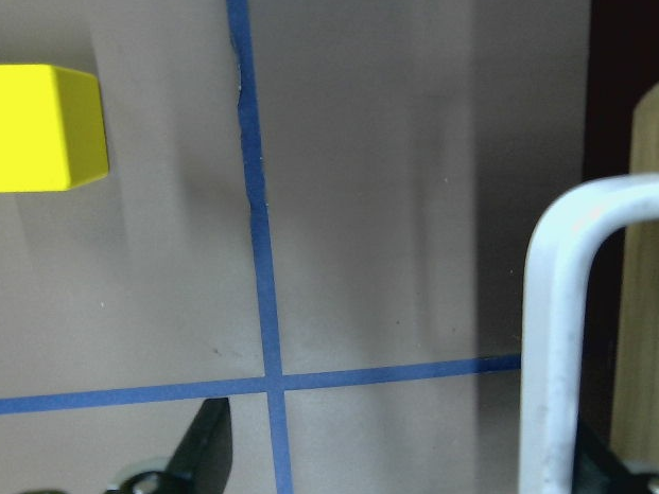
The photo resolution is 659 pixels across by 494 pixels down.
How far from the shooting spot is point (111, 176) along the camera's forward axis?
26.1cm

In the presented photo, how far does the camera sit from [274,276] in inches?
11.06

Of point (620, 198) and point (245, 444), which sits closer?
point (620, 198)

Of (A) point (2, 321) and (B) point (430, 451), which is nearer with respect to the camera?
(A) point (2, 321)

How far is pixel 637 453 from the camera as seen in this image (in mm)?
197

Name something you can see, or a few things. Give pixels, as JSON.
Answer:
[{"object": "metal hoop", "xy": [557, 314]}]

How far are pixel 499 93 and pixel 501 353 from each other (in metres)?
0.16

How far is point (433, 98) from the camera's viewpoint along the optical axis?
10.29 inches

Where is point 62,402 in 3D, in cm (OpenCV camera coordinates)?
(-15.6, 9.1, 29.1)

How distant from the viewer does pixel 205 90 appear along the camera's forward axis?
252 mm

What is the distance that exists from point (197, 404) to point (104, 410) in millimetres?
54

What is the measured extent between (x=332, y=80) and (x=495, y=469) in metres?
0.27

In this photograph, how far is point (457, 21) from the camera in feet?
0.82

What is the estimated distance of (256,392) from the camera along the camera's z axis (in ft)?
0.97

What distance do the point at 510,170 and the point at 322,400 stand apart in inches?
6.89

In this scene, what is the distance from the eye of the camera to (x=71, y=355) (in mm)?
285

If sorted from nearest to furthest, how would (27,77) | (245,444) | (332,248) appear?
(27,77)
(332,248)
(245,444)

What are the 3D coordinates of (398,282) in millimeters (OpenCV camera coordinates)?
(40, 21, 288)
